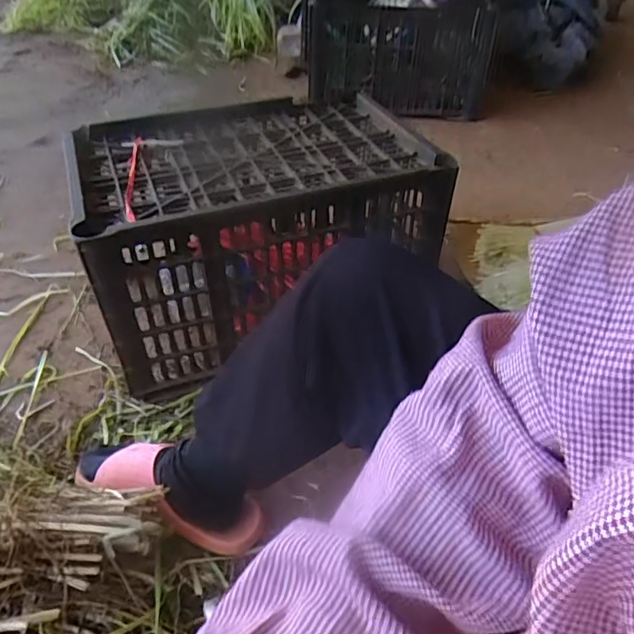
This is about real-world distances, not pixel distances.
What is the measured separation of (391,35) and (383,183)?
898mm

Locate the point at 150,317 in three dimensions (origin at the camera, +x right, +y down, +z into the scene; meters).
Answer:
(-0.218, 0.000, 0.709)

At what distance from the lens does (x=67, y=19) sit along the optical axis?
6.904ft

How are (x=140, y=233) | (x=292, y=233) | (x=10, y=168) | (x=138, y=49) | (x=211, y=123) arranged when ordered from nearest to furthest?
1. (x=140, y=233)
2. (x=292, y=233)
3. (x=211, y=123)
4. (x=10, y=168)
5. (x=138, y=49)

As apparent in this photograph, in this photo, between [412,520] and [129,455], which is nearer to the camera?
[412,520]

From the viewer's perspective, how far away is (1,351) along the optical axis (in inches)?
33.79

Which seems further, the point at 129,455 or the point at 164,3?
the point at 164,3

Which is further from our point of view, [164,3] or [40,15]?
[40,15]

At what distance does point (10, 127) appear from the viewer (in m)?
1.532

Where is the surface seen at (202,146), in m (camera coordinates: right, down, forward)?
(-0.174, -0.259, 0.825)

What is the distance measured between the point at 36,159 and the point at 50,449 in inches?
38.22

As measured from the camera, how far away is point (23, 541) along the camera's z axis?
505 millimetres

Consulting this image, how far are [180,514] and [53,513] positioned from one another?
13.6 cm

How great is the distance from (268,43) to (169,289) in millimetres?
1590

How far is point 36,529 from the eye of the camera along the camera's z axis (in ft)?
1.657

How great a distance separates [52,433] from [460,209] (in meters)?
1.040

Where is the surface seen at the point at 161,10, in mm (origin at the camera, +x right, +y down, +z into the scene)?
(-545, -1076, 1907)

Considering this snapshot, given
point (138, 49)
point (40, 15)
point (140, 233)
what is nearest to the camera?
point (140, 233)

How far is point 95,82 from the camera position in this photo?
70.04 inches

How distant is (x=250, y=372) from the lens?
1.597 feet

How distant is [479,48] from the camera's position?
60.33 inches

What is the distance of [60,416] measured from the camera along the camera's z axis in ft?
2.520

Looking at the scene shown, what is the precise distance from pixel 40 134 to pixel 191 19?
73.4 centimetres
